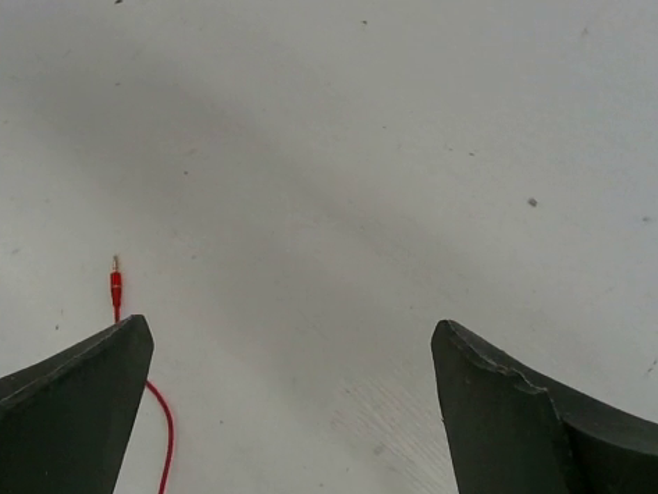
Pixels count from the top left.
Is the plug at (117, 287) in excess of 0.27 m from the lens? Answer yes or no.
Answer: Yes.
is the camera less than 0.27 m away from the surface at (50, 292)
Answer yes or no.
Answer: No.
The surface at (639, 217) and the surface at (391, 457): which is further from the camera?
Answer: The surface at (639, 217).
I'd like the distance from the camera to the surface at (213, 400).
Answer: 0.342 m.
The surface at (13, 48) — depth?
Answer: 0.497 m.
